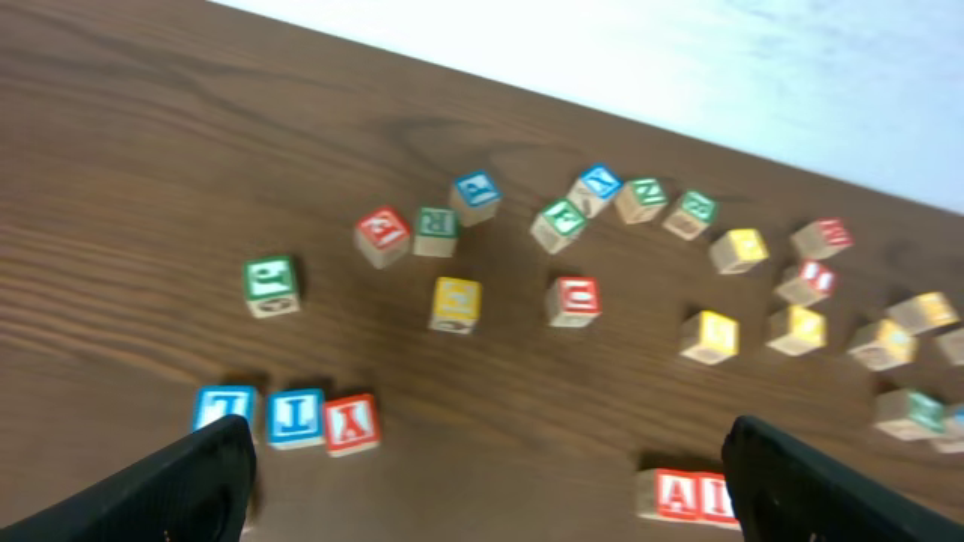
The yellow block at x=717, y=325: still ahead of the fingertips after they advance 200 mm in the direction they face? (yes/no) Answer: Yes.
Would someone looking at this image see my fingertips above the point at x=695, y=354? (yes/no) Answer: No.
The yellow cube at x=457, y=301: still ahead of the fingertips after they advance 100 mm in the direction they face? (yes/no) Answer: Yes.
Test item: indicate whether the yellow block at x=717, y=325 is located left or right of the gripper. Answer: That's right.
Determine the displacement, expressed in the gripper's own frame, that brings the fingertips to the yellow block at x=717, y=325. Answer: Move the gripper 185 mm right, 138 mm down and 260 mm forward.
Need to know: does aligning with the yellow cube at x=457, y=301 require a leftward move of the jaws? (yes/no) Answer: Yes.
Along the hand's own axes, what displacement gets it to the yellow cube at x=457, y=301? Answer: The hand-frame displacement from the fingertips to the yellow cube at x=457, y=301 is 20 mm left, 101 mm down and 234 mm forward.
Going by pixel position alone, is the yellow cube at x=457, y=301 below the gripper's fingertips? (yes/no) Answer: No.
